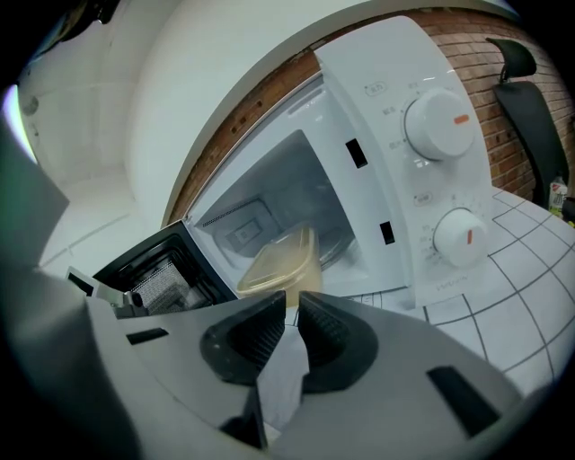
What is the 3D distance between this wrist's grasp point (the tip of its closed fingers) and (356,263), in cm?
12.4

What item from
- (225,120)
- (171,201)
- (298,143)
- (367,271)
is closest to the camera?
(298,143)

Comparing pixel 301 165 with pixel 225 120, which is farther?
pixel 225 120

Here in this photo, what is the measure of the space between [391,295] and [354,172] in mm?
167

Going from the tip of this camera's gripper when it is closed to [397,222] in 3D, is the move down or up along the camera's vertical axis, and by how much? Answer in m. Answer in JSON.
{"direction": "up", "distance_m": 0.057}

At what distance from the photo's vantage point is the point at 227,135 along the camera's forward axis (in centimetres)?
62.6

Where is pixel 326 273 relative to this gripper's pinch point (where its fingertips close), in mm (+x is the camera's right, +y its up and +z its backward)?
(62, -17, -88)

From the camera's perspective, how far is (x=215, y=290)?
0.876 feet

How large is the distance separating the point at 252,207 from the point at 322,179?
0.781ft

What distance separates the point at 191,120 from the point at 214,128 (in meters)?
0.14

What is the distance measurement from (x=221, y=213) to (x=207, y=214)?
9.2 centimetres

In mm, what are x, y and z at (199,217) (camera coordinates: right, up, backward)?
(-177, 18, -235)

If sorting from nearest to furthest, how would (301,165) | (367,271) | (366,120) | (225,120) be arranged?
(366,120) → (367,271) → (301,165) → (225,120)

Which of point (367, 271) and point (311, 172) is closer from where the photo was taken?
point (367, 271)

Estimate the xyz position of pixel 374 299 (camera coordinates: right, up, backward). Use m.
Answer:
(0.117, -0.101, -0.158)

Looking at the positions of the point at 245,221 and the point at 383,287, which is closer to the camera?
the point at 383,287

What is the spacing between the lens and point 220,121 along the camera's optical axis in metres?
0.55

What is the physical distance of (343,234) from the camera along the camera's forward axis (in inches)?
10.18

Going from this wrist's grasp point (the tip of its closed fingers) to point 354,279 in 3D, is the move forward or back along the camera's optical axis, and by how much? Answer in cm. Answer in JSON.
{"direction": "forward", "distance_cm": 5.1}

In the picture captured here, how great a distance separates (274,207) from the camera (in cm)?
47.9

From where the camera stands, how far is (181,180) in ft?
2.73

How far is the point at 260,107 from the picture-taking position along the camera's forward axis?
50.1 cm

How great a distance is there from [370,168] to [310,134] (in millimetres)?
60

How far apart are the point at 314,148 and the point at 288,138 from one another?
2.9cm

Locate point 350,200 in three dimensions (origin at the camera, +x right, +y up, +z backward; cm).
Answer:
(5.6, 2.4, -11.9)

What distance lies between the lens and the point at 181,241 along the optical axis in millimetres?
239

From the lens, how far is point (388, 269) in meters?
0.13
